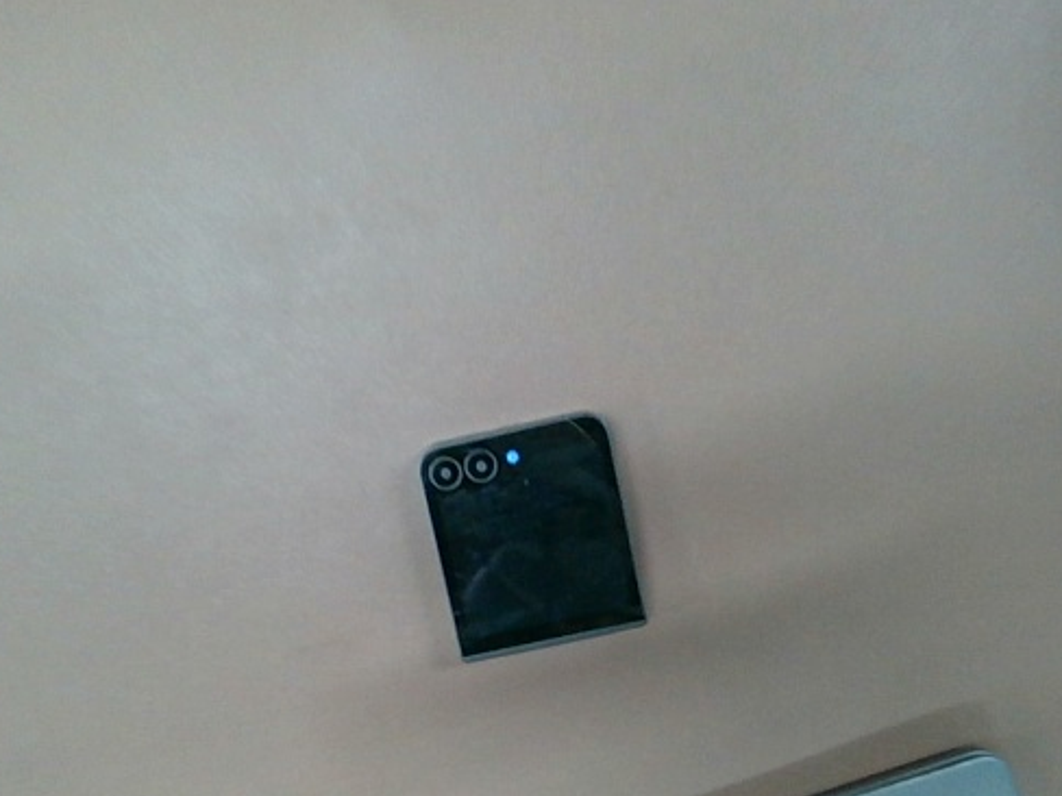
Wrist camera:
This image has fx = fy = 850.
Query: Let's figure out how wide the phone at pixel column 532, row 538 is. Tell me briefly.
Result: Somewhere near 7.0 cm.
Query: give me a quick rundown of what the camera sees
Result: A folded black flip phone with two round camera lenses and a bright bluish light lies on a plain beige surface. The rounded corner of a flat silver-grey item pokes in at the bottom right. The rest of the surface is empty.
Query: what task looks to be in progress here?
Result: Not clear; possibly picking up the phone.
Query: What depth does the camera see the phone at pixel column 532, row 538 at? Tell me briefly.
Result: 31.4 cm from the camera.
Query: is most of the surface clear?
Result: Yes, mostly clear.
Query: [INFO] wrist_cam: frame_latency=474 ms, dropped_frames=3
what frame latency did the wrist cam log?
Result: 474 ms
